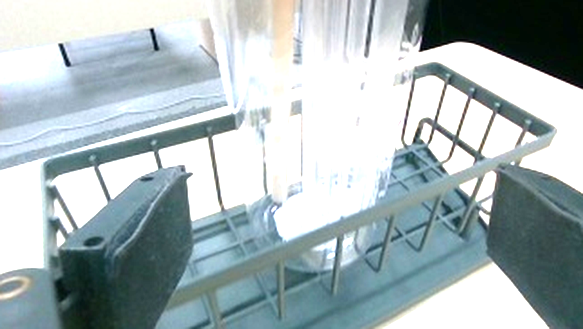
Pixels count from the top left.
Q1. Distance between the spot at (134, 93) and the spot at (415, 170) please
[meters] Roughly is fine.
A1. Approx. 1.7 m.

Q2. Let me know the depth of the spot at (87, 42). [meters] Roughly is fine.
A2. Approx. 2.2 m.

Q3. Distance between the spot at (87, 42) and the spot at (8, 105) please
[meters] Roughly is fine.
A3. Approx. 0.7 m.

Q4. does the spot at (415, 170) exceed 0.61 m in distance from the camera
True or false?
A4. False.

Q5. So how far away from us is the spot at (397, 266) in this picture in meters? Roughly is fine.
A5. Approx. 0.2 m.

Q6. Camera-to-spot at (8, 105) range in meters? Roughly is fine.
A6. Approx. 1.7 m.

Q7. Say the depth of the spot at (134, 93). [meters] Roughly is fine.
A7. Approx. 1.8 m.

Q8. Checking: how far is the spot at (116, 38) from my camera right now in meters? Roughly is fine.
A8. Approx. 2.3 m.

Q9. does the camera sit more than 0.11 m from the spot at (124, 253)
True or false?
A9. False.

